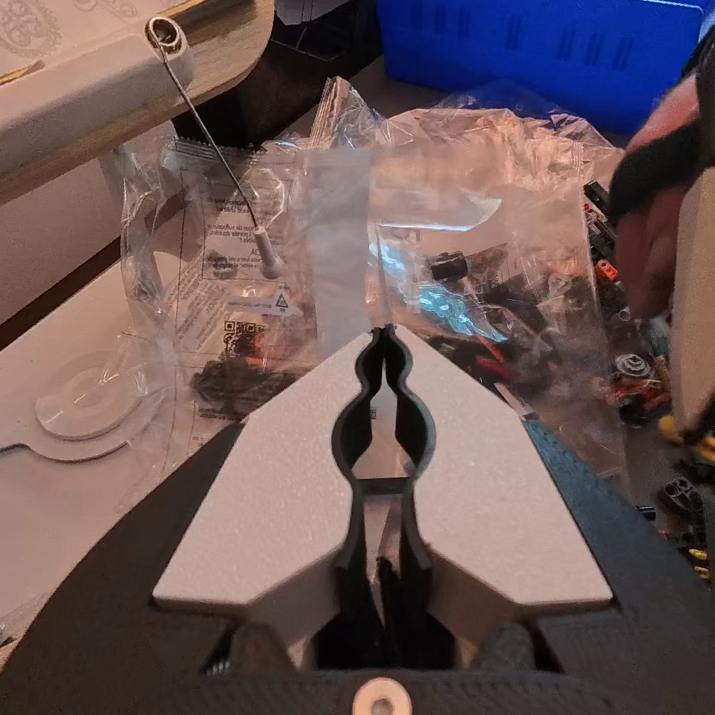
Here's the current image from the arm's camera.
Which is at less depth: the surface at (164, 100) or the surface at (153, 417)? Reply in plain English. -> From the camera's viewpoint, the closer of the surface at (164, 100) and the surface at (153, 417) is the surface at (164, 100).
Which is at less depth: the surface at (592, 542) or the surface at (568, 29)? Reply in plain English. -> From the camera's viewpoint, the closer of the surface at (592, 542) and the surface at (568, 29) is the surface at (592, 542).
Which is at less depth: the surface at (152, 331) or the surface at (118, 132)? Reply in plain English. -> From the camera's viewpoint, the closer of the surface at (152, 331) and the surface at (118, 132) is the surface at (118, 132).
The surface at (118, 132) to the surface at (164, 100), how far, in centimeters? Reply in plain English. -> The surface at (118, 132) and the surface at (164, 100) are 2.1 cm apart.
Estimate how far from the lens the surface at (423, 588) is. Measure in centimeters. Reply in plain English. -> The surface at (423, 588) is at a depth of 7.0 cm.
